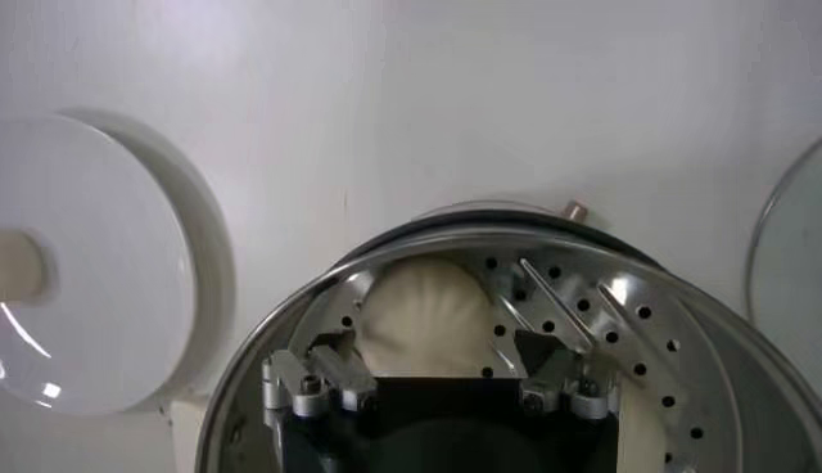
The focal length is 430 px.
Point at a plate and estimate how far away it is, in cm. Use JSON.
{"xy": [95, 336], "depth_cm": 46.2}
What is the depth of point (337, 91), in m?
0.385
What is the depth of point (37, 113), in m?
0.407
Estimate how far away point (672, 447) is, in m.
0.239
